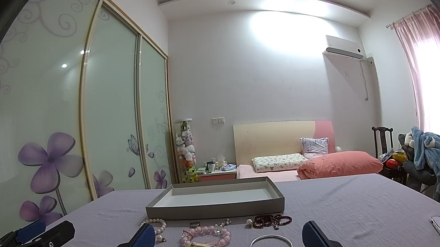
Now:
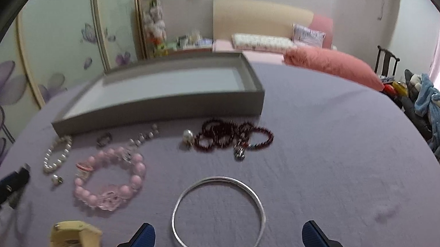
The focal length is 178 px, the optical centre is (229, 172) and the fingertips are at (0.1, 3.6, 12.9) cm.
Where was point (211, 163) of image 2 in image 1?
[263, 231]
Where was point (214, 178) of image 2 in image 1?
[266, 235]
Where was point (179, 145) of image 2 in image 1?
[245, 226]
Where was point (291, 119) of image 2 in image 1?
[301, 210]
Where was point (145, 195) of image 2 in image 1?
[231, 245]
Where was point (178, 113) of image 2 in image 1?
[240, 213]
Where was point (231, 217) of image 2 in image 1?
out of view
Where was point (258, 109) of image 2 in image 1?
[282, 208]
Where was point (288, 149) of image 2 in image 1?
[300, 223]
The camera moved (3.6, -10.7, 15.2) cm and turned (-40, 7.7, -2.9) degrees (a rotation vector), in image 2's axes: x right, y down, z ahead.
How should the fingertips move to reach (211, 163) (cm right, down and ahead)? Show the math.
Match in image 1: (263, 231)
Lens distortion: too large to triangulate
Estimated depth ≈ 16.1 cm
Right of the camera = (x − centre x) × depth / focal length = (211 − 229) × 16.1 / 178 = -1.6 cm
Down from the camera = (y − centre y) × depth / focal length = (163 − 172) × 16.1 / 178 = -0.8 cm
Offset = (right, down, depth) − fingertips = (-1.6, -0.8, 16.1) − (0.1, 3.6, 12.9) = (-1.7, -4.4, 3.2) cm
Would closing now pinch that exact spot? no
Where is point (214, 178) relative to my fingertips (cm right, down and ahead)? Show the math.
Match in image 1: (266, 235)
Lens distortion: too large to triangulate
Estimated depth ≈ 14.8 cm
Right of the camera = (x − centre x) × depth / focal length = (214 − 229) × 14.8 / 178 = -1.2 cm
Down from the camera = (y − centre y) × depth / focal length = (178 − 172) × 14.8 / 178 = 0.5 cm
Offset = (right, down, depth) − fingertips = (-1.2, 0.5, 14.8) − (0.1, 3.6, 12.9) = (-1.3, -3.1, 1.9) cm
Would closing now pinch that exact spot? no
